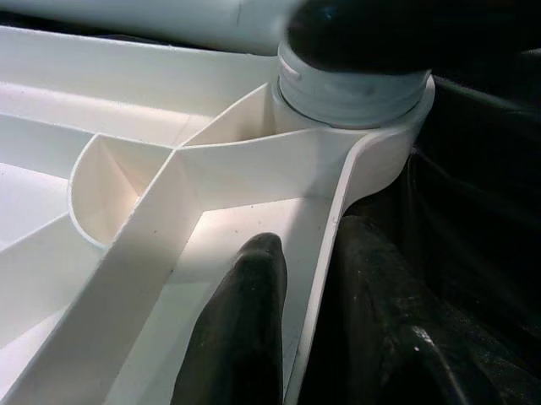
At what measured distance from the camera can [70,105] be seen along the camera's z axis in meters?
0.191

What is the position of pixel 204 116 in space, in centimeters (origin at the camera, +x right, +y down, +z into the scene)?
(-3.5, -4.3, 17.2)

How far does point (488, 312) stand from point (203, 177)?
0.326ft

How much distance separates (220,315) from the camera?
6.4cm

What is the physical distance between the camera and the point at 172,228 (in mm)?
122

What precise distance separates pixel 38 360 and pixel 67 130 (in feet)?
0.302

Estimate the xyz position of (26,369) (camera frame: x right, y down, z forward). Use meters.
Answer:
(-0.054, 0.037, 0.075)

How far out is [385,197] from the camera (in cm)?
12.4

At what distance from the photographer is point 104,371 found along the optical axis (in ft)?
0.320

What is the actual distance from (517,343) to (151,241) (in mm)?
109

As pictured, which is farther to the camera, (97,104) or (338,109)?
(97,104)

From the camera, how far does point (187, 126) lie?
17.0 cm

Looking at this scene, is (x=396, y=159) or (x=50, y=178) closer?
(x=396, y=159)

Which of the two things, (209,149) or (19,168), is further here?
(19,168)

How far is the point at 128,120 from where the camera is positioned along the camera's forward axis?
0.179 metres

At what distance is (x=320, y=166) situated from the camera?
11.9 centimetres

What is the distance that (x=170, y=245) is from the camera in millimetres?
123

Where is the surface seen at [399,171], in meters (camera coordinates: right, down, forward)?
(0.046, -0.011, 0.124)

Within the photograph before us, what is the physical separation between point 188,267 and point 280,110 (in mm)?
65

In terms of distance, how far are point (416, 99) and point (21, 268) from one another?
0.135 metres

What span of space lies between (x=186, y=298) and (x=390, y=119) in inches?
3.47
